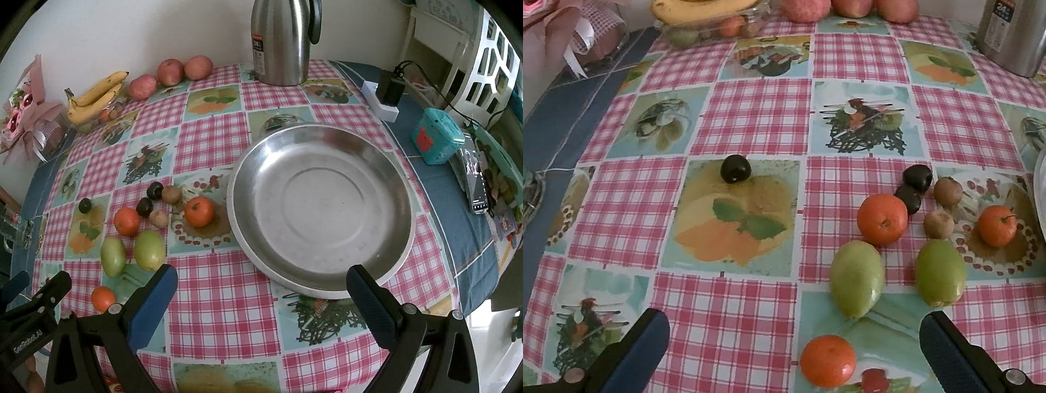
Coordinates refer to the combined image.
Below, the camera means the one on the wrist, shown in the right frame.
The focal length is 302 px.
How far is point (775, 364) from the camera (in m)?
0.201
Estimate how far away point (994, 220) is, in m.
0.212
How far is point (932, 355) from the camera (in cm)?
9.1
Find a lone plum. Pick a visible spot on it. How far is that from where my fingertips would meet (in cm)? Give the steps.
Where the fingertips would meet: at (791, 301), depth: about 13.1 cm
Lone plum: at (736, 168), depth: about 26.3 cm
Ahead = object depth - fingertip depth = 26.3 - 13.1 = 13.2 cm
Right of the fingertips: about -4.9 cm
Down from the fingertips: about -8.2 cm
Total distance = sqrt(ahead^2 + right^2 + down^2) = sqrt(13.2^2 + (-4.9)^2 + (-8.2)^2) = 16.3 cm
